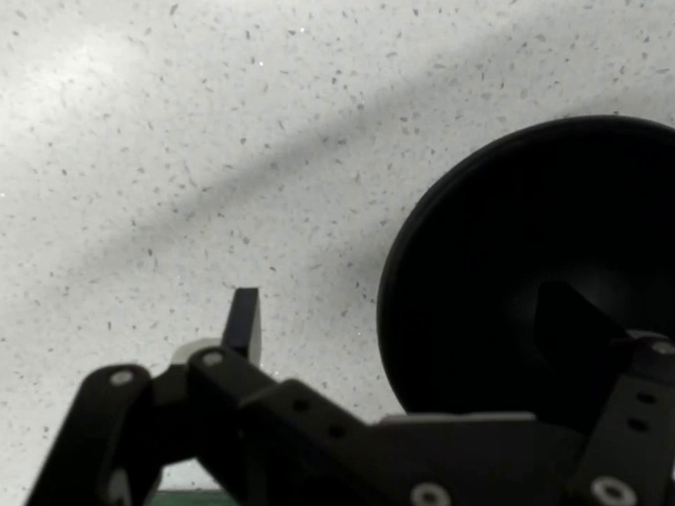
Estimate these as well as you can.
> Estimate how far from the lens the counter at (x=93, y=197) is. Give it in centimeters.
21.1 cm
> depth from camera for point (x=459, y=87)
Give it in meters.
0.210 m
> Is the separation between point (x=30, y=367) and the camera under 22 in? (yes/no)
yes
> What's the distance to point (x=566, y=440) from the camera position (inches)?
3.7 in
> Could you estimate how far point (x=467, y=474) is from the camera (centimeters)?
8.5 cm
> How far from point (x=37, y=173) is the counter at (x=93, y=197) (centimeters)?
2.4 cm
